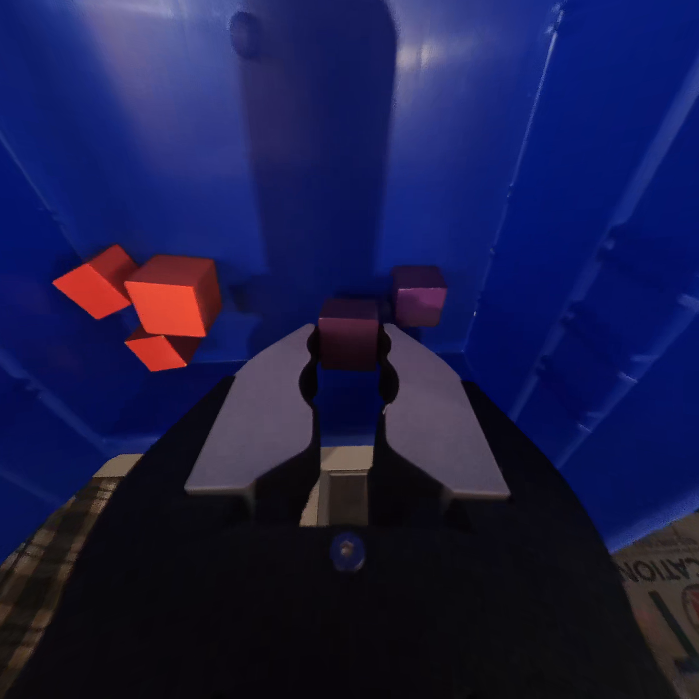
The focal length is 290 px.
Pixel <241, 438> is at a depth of 7.3 cm.
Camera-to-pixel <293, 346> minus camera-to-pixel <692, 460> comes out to 4.4 cm.
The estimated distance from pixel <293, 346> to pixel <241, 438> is 4.3 cm.
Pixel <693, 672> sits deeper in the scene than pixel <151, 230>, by 120.9 cm.
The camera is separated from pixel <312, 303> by 14.8 cm.
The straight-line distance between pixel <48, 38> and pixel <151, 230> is 5.6 cm.
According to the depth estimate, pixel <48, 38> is 8.6 cm from the camera.
